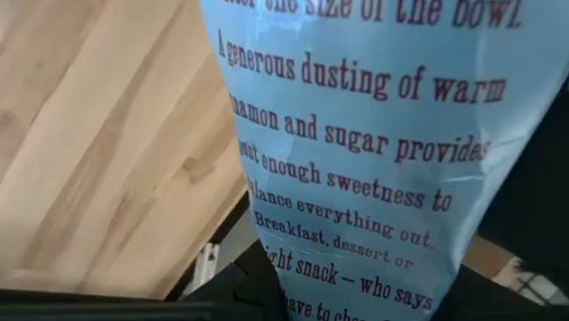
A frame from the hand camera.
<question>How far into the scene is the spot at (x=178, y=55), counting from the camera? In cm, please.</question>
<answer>~32.7 cm</answer>
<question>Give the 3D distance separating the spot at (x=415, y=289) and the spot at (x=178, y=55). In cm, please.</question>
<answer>~31.3 cm</answer>
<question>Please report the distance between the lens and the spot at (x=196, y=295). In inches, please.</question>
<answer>~2.4 in</answer>
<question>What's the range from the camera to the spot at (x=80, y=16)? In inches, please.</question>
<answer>~11.0 in</answer>
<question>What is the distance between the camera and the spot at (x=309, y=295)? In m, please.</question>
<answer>~0.072 m</answer>
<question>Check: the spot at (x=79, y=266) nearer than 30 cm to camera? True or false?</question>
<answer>false</answer>
